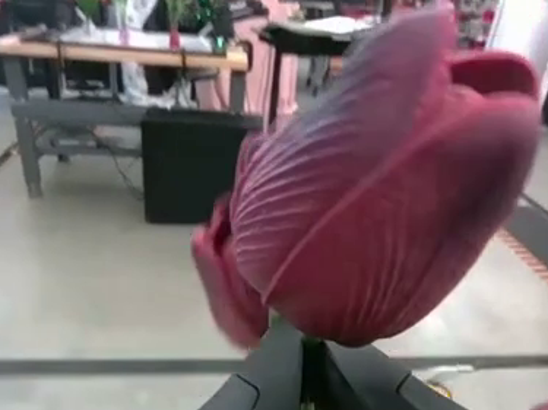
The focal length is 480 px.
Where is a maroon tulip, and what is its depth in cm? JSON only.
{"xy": [374, 205], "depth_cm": 7.1}
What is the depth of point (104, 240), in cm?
242.4
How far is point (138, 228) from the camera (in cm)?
256.0
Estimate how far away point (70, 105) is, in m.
2.533
